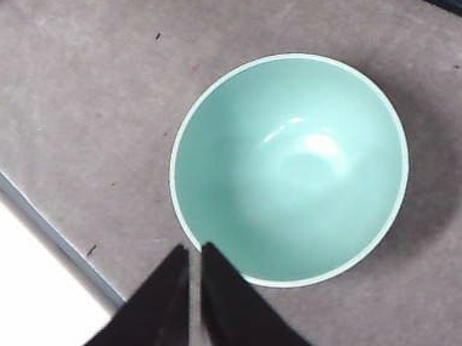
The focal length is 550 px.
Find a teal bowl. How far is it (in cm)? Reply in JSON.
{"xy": [291, 166], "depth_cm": 32.7}
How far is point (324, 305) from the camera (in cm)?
29.9
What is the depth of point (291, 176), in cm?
32.6
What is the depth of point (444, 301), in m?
0.28
